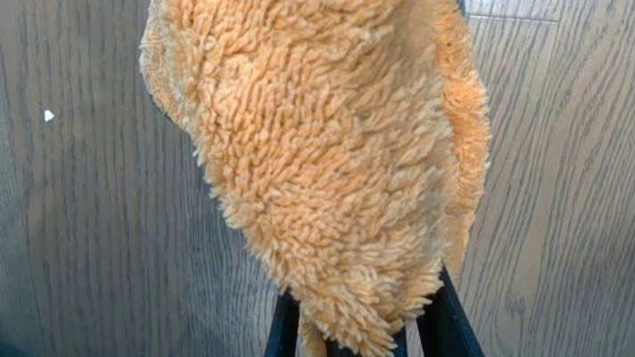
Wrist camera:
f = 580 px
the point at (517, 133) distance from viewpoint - 17 in.
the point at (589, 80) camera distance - 16 in.
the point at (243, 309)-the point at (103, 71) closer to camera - The point at (103, 71).
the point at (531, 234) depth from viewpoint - 18 in.
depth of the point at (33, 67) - 16 in.
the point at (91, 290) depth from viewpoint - 18 in.
